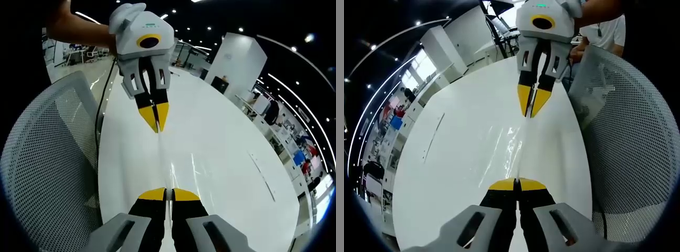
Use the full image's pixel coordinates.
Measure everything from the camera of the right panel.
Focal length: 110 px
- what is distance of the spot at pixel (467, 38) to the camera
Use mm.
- 3184 millimetres
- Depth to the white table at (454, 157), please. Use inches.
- 12.5 inches
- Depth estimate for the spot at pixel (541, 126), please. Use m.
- 0.276 metres
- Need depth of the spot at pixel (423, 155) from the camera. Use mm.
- 402 millimetres
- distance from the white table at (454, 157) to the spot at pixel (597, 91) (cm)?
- 43.8 centimetres
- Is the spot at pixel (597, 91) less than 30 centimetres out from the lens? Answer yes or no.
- yes
